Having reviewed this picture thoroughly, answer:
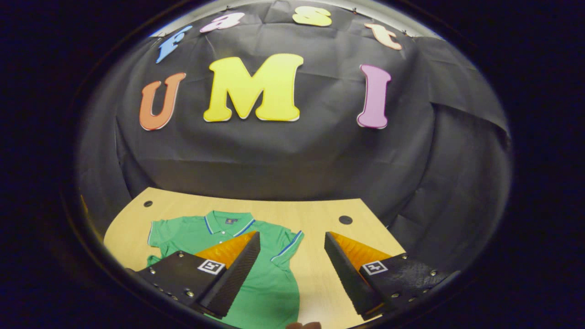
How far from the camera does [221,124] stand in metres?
0.468

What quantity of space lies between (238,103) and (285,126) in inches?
7.76

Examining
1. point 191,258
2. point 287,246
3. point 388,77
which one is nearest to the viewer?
point 191,258

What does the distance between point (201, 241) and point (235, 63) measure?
2.295ft

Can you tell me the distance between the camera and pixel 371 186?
2.063 feet

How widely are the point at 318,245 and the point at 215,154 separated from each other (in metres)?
0.507

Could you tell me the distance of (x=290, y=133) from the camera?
50.1 centimetres

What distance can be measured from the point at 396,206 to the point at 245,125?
0.926 meters

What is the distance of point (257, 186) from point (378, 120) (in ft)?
1.899

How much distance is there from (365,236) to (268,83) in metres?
0.688

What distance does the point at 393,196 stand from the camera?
66.2 centimetres

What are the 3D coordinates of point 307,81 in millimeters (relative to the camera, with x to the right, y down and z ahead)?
(47, -349, 435)

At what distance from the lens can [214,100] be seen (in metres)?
0.431

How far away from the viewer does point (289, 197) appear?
2.025ft

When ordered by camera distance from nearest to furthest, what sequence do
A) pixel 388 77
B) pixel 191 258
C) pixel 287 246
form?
pixel 191 258
pixel 287 246
pixel 388 77

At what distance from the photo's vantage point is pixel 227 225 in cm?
41.5

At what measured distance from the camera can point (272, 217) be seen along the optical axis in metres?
0.497

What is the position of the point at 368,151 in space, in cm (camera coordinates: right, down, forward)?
(31.0, -7.8, 55.2)

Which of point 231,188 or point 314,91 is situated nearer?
point 314,91

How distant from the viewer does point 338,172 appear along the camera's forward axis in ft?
1.916

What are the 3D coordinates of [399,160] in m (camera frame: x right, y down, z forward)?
(0.512, -0.043, 0.577)

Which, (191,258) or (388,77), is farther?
(388,77)

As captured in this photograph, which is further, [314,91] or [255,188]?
[255,188]
